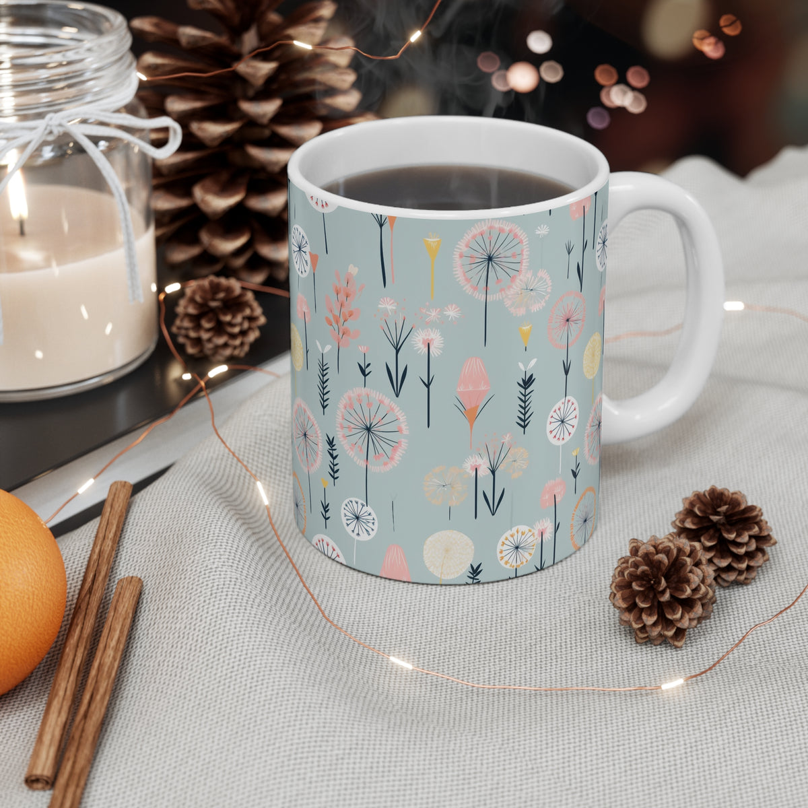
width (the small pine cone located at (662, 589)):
3 cm
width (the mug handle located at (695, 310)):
4 cm
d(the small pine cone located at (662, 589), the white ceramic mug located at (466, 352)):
8 cm
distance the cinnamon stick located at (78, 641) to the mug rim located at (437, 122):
17 cm
